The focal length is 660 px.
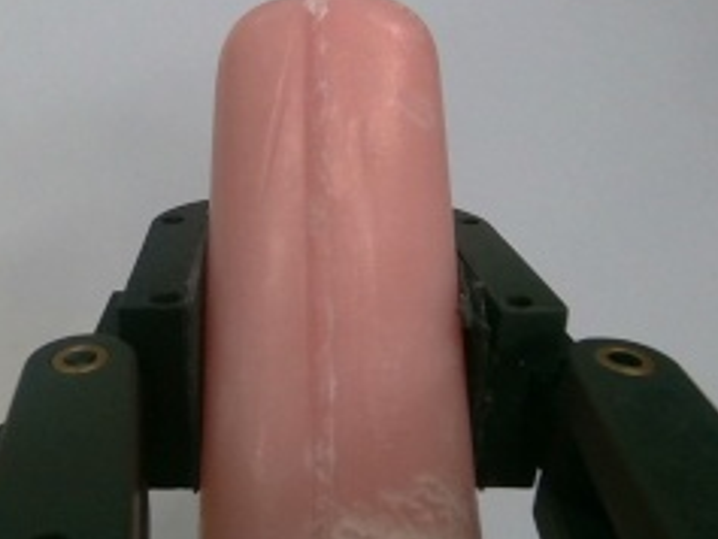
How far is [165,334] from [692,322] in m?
0.219

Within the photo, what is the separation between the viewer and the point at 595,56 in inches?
11.64

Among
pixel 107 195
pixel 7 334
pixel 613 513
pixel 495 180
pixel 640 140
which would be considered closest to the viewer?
pixel 613 513

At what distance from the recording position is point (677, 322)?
0.245m

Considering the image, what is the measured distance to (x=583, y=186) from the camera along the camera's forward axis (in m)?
0.262

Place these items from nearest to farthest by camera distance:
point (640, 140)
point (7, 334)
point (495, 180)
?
1. point (7, 334)
2. point (495, 180)
3. point (640, 140)

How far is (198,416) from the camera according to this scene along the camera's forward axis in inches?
3.22

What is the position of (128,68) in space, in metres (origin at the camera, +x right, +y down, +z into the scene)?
(-0.086, -0.075, 0.235)

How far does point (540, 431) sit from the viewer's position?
0.085m

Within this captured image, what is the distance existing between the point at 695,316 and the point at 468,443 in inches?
7.74

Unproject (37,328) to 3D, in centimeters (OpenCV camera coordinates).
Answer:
(-9.6, 1.8, 18.6)

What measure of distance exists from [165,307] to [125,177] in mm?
154

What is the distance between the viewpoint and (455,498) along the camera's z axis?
0.077 m

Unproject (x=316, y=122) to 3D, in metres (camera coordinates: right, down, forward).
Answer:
(-0.006, -0.019, 0.087)

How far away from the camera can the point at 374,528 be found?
0.072m

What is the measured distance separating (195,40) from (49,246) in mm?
102

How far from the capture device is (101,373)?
71 mm

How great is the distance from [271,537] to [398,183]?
0.046 m

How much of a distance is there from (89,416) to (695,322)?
23.3 centimetres

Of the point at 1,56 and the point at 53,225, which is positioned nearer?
the point at 53,225

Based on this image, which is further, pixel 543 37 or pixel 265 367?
pixel 543 37

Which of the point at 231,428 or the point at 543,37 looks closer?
the point at 231,428

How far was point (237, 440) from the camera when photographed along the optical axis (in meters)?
0.076
